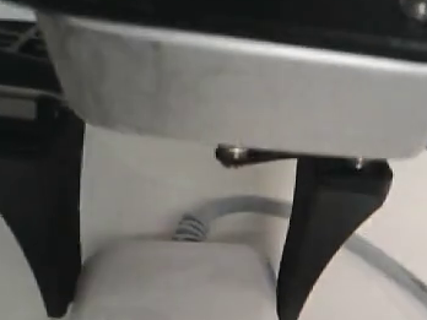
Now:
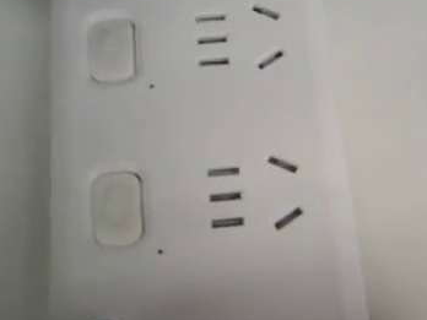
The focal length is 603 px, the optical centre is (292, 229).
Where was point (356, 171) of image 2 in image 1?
out of view
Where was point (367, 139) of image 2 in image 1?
out of view
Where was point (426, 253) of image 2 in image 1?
out of view
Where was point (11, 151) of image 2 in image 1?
out of view
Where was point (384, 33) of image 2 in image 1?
out of view
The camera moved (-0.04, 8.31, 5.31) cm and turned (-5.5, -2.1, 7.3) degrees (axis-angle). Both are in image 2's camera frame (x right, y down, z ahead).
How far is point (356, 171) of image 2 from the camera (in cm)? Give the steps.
In image 1: out of view, so can't triangulate
Estimated depth: about 17.4 cm
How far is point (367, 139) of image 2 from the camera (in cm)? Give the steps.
In image 1: out of view, so can't triangulate
Estimated depth: about 17.7 cm
